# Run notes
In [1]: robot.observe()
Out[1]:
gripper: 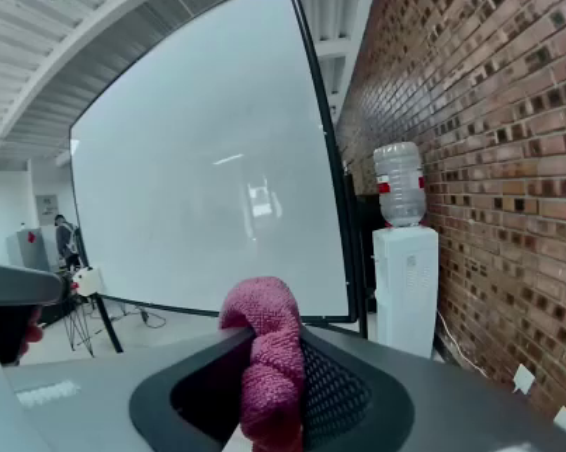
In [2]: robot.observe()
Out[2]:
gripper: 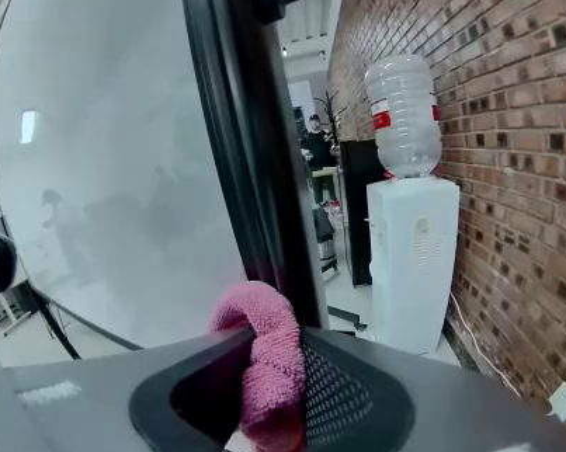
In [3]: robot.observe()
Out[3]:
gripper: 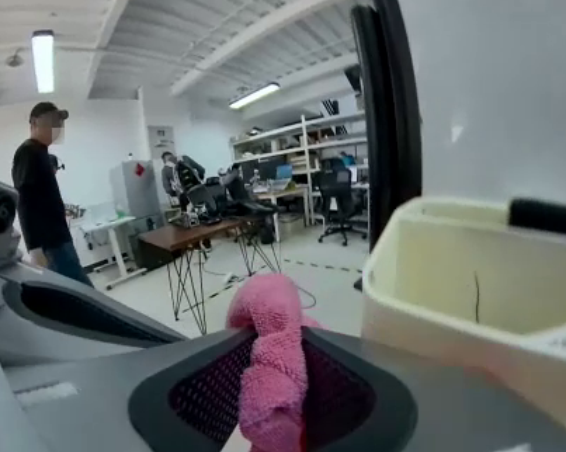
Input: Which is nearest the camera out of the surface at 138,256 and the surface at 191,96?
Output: The surface at 138,256.
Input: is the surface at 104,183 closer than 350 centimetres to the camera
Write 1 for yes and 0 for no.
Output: 1
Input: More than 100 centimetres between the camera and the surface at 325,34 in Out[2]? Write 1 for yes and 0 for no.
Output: 1
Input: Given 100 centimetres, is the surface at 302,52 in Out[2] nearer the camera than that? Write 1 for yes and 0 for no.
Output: 0
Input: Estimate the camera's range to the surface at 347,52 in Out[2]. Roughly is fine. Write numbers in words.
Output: One hundred seventy centimetres.
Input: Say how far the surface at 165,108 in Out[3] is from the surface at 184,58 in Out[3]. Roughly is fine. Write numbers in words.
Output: Eighty-five centimetres.
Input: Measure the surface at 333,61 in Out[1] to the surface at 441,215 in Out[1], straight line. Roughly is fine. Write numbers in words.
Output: Two hundred thirty-six centimetres.
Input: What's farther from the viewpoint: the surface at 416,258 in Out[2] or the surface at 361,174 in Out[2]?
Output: The surface at 361,174 in Out[2].
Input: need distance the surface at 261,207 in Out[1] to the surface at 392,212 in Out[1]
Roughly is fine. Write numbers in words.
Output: Eighty-three centimetres.
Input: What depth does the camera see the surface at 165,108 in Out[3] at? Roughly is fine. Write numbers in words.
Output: Two hundred sixty-eight centimetres.
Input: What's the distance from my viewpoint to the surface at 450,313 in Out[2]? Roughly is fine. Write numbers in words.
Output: Eighty-nine centimetres.
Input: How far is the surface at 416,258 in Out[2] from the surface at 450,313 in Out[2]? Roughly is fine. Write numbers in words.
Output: Fifty-three centimetres.
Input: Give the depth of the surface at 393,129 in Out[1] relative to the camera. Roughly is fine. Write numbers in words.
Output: One hundred forty-one centimetres.
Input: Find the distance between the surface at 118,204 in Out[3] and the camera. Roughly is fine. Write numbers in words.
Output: Two hundred twenty centimetres.
